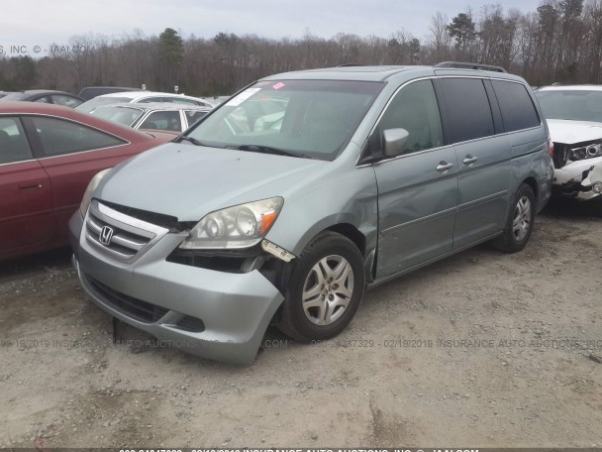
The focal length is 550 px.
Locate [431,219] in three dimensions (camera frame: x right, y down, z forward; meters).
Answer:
(1.00, -0.05, 4.26)

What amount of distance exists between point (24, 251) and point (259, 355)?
230cm

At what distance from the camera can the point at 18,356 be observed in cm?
344

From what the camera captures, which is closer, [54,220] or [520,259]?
[54,220]

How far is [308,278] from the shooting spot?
3.36 metres

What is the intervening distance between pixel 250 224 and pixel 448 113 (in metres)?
2.21

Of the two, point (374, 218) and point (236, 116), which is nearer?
point (374, 218)

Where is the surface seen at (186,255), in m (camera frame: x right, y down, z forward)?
(-0.64, 0.16, 3.09)

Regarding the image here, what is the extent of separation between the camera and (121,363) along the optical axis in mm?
3360

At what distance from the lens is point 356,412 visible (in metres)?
2.92

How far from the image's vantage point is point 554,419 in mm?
2922

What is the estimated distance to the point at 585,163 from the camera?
6.84 m

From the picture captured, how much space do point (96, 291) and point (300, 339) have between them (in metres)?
1.36

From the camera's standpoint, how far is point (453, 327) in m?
3.95

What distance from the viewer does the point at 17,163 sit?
14.6ft

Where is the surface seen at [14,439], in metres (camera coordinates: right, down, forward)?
(-1.38, 1.03, 2.67)

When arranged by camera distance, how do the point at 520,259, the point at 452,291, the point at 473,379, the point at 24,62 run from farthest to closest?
the point at 24,62
the point at 520,259
the point at 452,291
the point at 473,379

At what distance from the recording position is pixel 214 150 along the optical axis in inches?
159

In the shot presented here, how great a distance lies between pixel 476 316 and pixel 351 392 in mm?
1491

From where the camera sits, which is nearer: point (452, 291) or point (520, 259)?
point (452, 291)

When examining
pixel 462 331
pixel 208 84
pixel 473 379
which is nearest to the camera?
pixel 473 379

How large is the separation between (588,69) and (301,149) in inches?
1868

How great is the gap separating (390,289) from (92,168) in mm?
2771
